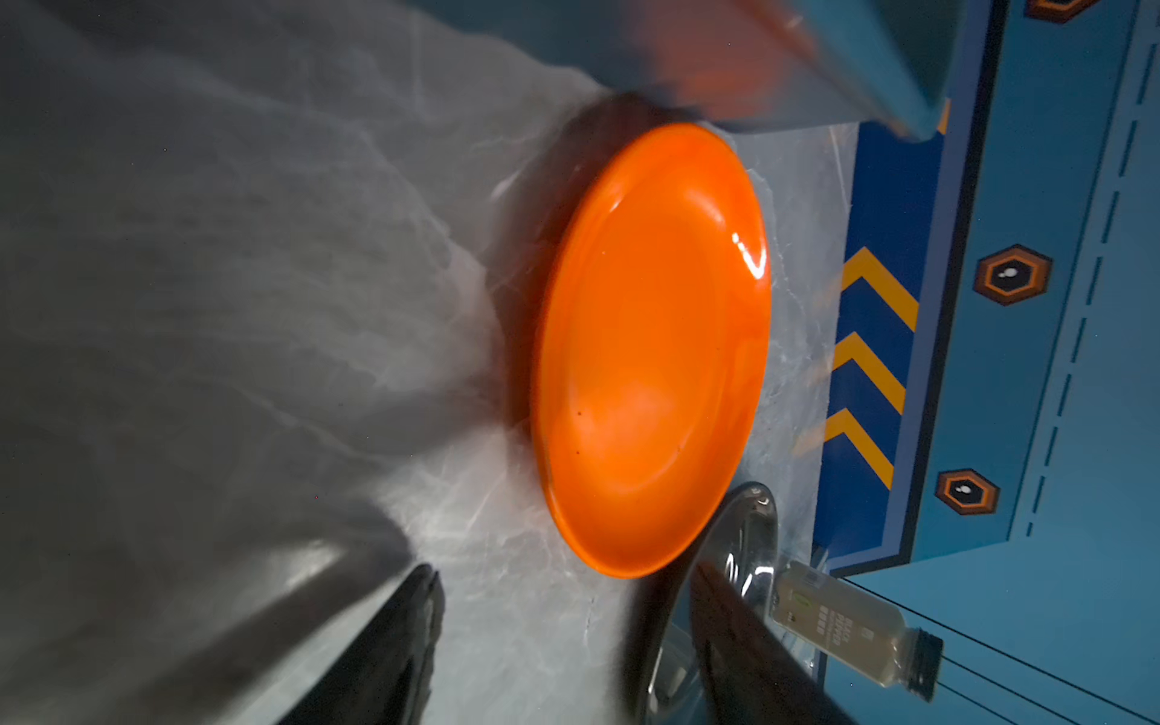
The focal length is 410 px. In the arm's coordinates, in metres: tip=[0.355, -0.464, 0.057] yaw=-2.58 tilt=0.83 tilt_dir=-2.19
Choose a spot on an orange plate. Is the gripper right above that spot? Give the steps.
Orange plate: pixel (654, 323)
Going straight down, the gripper lands at: (478, 528)
Offset right in the image ≈ 0.080 m
Offset up in the image ≈ 0.050 m
Image right, in the arm's axes = (cos(yaw), sin(yaw)) = (cos(-2.58), sin(-2.58)) = (-0.846, -0.533)
Image up, in the arm's axes = (-sin(yaw), cos(yaw)) = (0.533, -0.846)
Move = offset right × image right + offset up × image up = 0.080 × (-0.846, -0.533) + 0.050 × (0.533, -0.846) = (-0.041, -0.085) m
Goal = tip + move = (0.355, -0.464) + (-0.041, -0.085) = (0.314, -0.549) m
Length of the move = √((-0.041)² + (-0.085)²) = 0.094 m
Lined up (within 0.02 m)? 0.094 ≥ 0.02, so no
